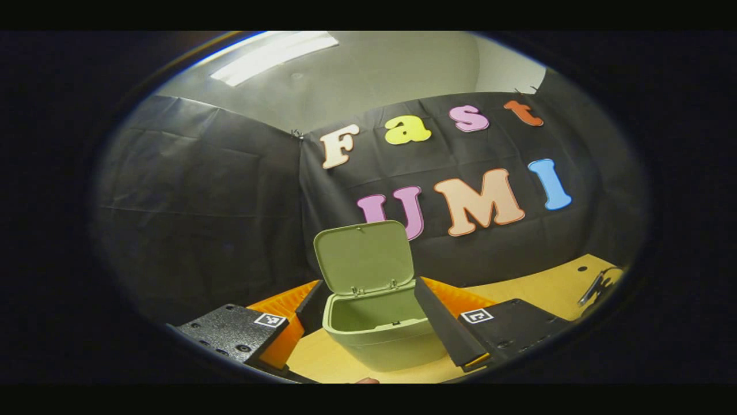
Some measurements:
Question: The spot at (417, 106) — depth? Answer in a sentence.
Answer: The range from the camera to the spot at (417, 106) is 82.7 cm.

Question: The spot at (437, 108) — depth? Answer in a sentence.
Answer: The range from the camera to the spot at (437, 108) is 77.5 cm.

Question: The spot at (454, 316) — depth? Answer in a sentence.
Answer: The range from the camera to the spot at (454, 316) is 7.4 cm.

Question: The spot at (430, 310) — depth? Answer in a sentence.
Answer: The range from the camera to the spot at (430, 310) is 10.1 cm.

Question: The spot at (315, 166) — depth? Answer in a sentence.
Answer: The range from the camera to the spot at (315, 166) is 102.3 cm.

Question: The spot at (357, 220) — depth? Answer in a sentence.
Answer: The range from the camera to the spot at (357, 220) is 87.9 cm.

